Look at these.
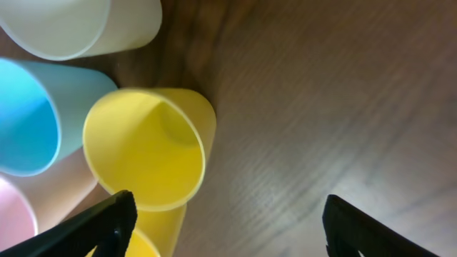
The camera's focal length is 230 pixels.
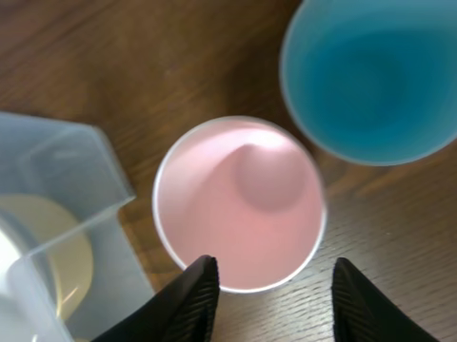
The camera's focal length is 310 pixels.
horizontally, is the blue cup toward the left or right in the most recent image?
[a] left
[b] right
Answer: [b] right
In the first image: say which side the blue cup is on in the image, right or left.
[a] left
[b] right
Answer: [a] left
